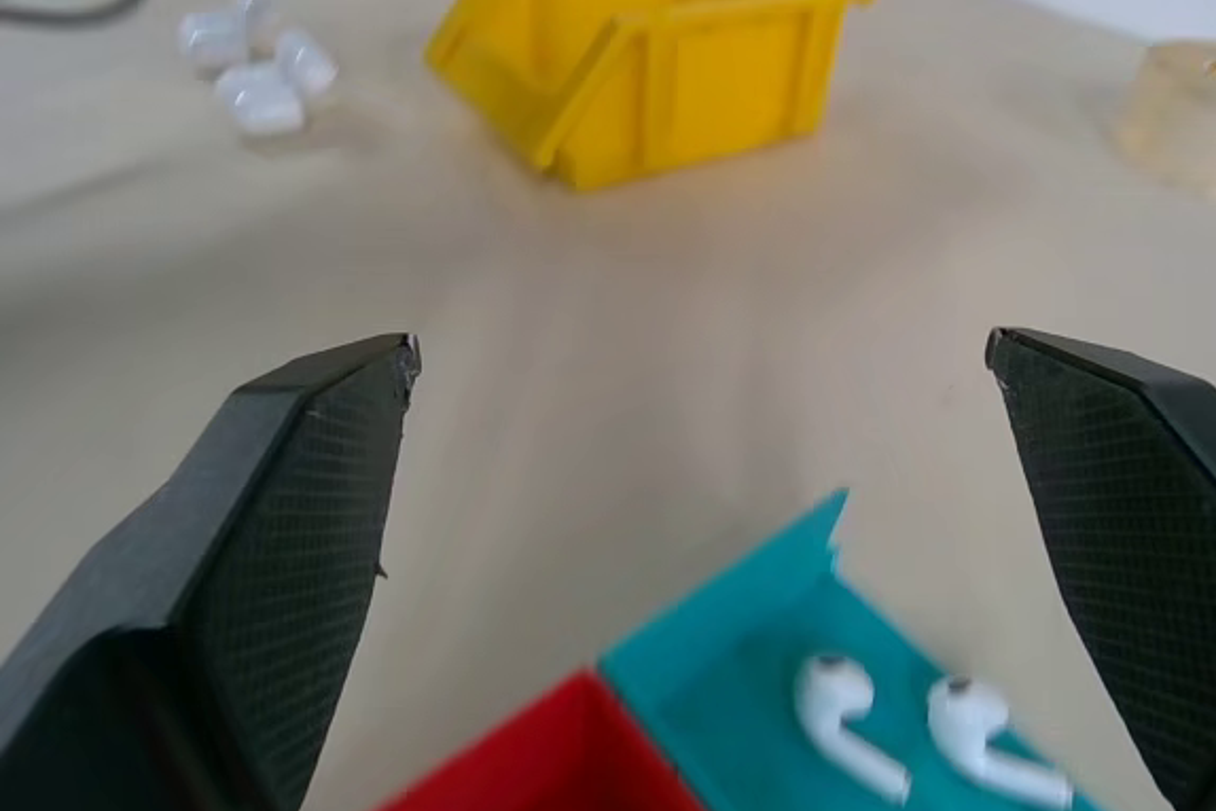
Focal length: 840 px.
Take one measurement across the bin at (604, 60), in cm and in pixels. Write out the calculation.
Real span ≈ 19.4 cm
Edge pixels: (444, 80), (837, 32)
Apparent span = sqrt((837 - 444)^2 + (80 - 32)^2) = 396 px
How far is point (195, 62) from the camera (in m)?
0.460
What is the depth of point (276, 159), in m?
0.398
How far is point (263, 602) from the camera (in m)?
0.062
